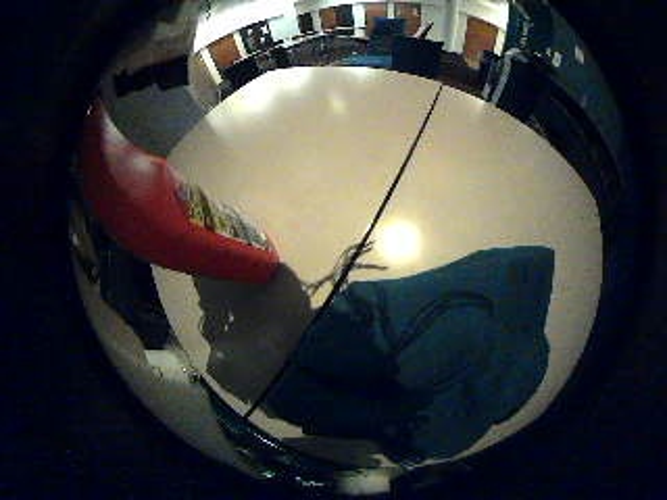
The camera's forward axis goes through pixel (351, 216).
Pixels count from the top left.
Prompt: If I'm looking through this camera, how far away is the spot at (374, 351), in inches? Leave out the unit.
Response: 2.7

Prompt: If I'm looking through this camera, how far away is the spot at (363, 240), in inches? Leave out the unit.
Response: 6.1

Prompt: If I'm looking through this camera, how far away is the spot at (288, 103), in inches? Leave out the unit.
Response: 12.7

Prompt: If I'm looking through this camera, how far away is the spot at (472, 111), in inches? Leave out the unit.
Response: 10.9

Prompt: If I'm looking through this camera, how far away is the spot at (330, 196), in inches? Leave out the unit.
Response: 7.3

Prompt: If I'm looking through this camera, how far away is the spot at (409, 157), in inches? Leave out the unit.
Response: 8.3

